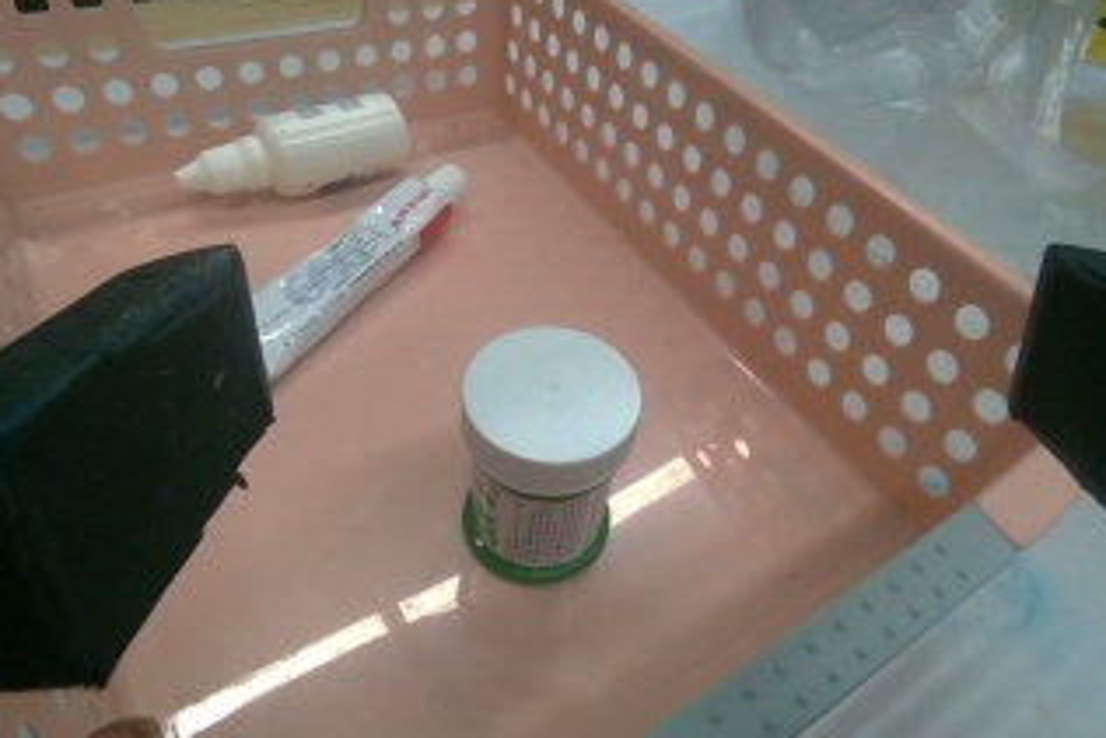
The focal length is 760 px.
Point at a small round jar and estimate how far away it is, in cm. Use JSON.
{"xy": [554, 396], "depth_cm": 16.7}
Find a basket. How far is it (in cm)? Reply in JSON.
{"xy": [670, 225], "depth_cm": 27.3}
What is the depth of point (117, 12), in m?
0.252
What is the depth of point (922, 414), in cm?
20.5
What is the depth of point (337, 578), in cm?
18.8
